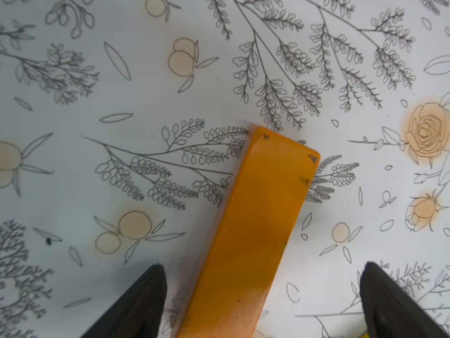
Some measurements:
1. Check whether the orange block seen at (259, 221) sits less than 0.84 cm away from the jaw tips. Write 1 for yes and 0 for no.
0
